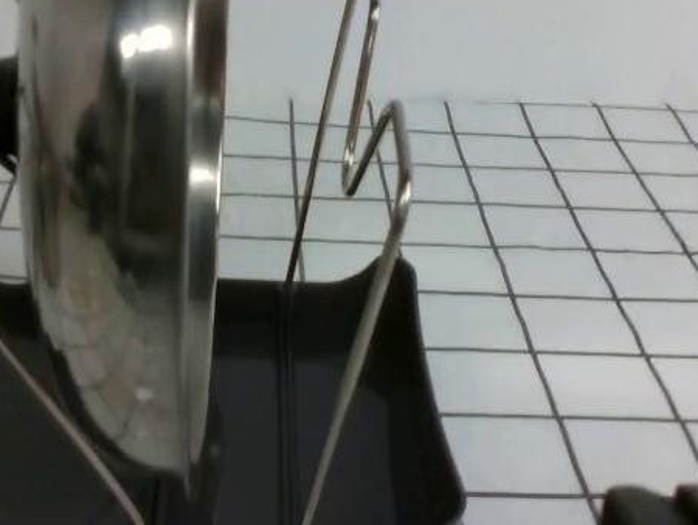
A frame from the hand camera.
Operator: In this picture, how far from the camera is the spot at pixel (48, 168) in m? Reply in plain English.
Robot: The spot at pixel (48, 168) sits about 0.203 metres away.
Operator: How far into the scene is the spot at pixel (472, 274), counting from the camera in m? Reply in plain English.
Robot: 0.473 metres or so.
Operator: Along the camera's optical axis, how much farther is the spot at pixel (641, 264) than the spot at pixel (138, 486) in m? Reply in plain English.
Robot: 0.166 metres, approximately.
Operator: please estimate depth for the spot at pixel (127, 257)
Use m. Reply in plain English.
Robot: The spot at pixel (127, 257) sits about 0.205 metres away.
